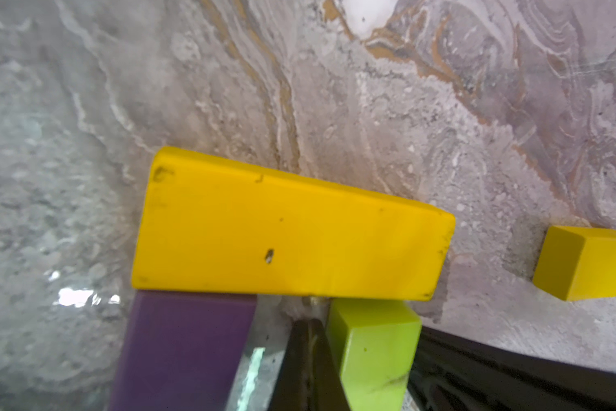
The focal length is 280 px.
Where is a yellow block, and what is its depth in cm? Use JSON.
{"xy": [244, 229], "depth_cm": 6.7}
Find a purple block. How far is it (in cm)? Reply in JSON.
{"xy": [187, 331], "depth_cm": 6.7}
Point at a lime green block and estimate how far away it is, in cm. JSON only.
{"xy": [372, 327], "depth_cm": 8.8}
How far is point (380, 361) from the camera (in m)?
0.092
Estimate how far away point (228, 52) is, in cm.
7.2
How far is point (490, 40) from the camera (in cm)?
10.0
